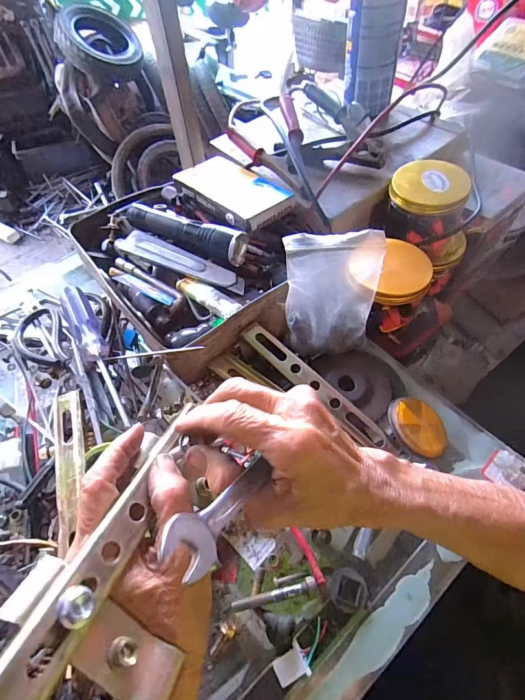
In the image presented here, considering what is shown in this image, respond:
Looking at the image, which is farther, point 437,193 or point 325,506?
point 437,193

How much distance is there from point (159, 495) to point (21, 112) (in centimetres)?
262.5

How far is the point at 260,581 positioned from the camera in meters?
0.280

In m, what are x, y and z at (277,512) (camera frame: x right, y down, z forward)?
(0.009, 0.091, 0.210)

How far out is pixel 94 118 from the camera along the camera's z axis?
6.454ft

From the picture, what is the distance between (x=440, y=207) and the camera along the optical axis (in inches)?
15.94

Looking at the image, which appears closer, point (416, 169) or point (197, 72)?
point (416, 169)

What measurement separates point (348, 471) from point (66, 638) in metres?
0.159

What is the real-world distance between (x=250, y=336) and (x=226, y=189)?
193 mm

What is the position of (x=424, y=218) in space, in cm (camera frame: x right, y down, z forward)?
(18.4, -14.9, 42.4)

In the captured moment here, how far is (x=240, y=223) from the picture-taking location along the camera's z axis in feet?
1.309

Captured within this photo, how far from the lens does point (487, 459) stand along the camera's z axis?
0.327m

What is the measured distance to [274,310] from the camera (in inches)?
14.51

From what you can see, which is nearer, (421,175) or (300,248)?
(300,248)

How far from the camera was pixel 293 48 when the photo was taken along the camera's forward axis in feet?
6.988

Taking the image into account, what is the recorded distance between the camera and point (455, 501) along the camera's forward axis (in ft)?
0.814

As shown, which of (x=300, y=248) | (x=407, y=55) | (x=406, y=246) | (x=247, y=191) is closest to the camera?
(x=300, y=248)

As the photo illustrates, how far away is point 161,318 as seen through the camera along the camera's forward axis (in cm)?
38.7

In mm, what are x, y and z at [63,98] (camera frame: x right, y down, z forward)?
(-1017, -1280, 1905)

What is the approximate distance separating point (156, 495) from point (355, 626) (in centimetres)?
18.1

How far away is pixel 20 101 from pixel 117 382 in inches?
96.72

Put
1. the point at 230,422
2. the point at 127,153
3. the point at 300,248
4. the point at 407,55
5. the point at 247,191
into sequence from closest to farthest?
the point at 230,422 < the point at 300,248 < the point at 247,191 < the point at 407,55 < the point at 127,153

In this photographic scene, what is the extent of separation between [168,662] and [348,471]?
0.134 meters
